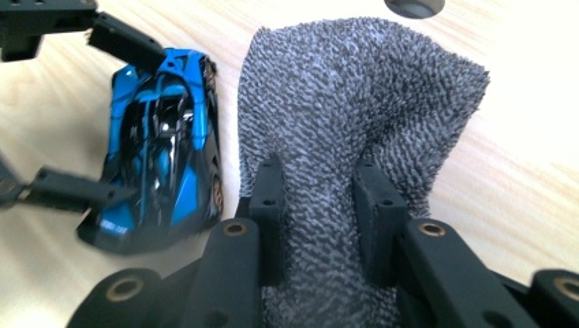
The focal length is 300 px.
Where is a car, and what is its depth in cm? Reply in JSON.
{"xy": [161, 160], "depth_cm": 16.2}
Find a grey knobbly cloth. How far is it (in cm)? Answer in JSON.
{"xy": [357, 92], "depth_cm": 9.0}
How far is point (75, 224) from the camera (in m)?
0.182
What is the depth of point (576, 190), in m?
0.171
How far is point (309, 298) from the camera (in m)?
0.079
